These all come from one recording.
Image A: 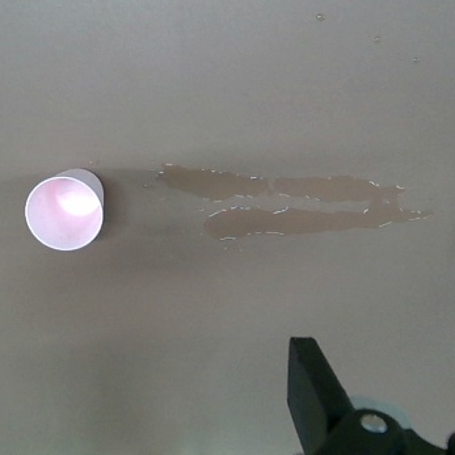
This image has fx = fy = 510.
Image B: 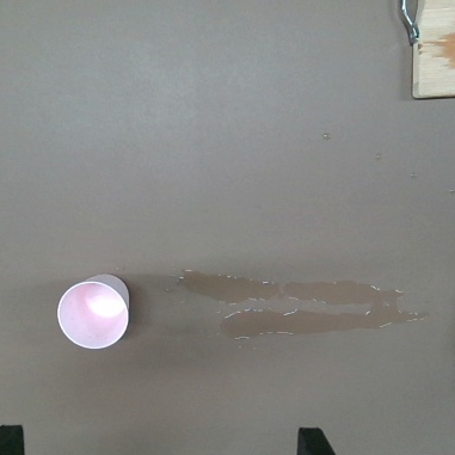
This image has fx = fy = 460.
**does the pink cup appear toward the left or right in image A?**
left

